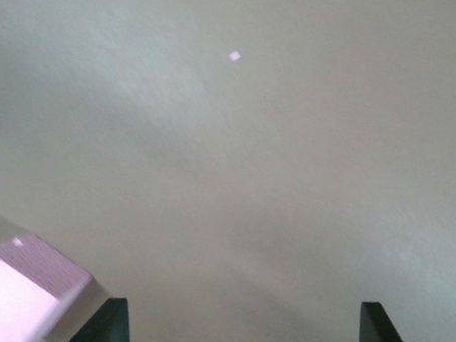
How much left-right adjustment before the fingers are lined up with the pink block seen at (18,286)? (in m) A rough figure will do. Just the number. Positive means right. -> -0.16
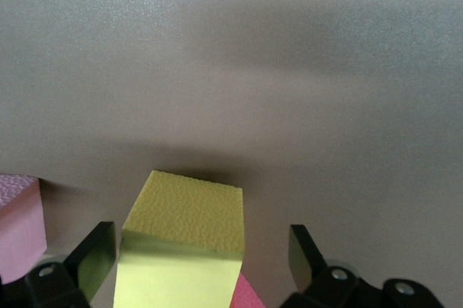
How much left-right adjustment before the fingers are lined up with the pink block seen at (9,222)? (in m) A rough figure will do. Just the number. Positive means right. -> -0.12
